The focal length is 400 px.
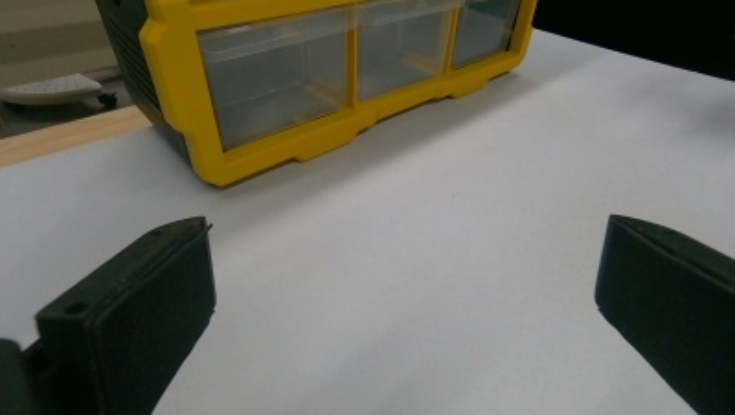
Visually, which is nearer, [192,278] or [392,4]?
[192,278]

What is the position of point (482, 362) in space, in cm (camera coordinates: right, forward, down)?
(5.5, 19.0, 7.4)

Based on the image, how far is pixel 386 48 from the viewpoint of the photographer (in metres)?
0.328

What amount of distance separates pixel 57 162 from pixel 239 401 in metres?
0.255

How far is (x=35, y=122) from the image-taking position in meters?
1.504

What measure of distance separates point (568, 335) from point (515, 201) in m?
0.109

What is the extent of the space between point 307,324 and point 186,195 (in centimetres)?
13.9

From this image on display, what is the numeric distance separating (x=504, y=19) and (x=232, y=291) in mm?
393

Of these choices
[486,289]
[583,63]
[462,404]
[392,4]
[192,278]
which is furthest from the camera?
[583,63]

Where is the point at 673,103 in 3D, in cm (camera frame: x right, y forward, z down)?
(32.8, 42.7, -11.1)

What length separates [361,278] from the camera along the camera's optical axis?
227 millimetres

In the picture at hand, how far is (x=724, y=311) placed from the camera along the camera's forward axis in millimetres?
64

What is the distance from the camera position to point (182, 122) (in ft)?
0.756

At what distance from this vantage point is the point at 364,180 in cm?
29.8

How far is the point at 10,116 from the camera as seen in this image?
1.478m

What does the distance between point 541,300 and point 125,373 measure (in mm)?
209

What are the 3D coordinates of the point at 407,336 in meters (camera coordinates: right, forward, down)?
(0.020, 0.199, 0.065)

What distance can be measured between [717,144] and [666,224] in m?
0.160

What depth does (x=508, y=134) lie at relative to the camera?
0.360 meters

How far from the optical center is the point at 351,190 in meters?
0.289

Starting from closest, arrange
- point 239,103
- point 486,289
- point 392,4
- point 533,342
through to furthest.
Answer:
point 533,342 → point 486,289 → point 239,103 → point 392,4

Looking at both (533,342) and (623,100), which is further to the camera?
(623,100)

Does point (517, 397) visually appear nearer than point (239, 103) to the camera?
Yes
